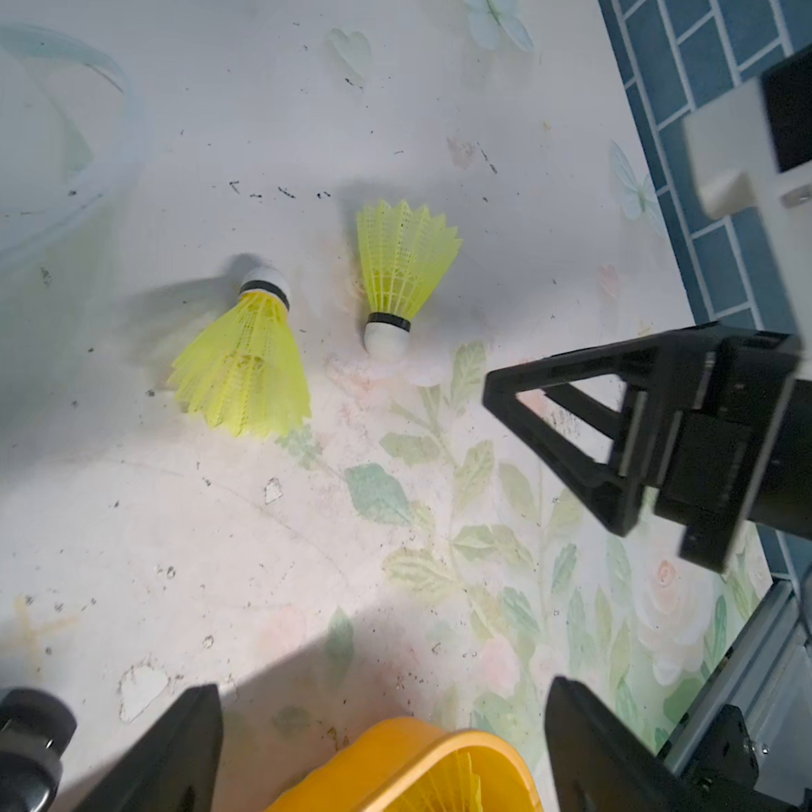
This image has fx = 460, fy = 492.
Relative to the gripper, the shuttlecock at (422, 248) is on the right.
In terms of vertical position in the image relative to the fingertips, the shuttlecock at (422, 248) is further up.
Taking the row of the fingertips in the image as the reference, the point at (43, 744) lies below it.
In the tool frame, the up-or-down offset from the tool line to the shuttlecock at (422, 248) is 51 mm up.
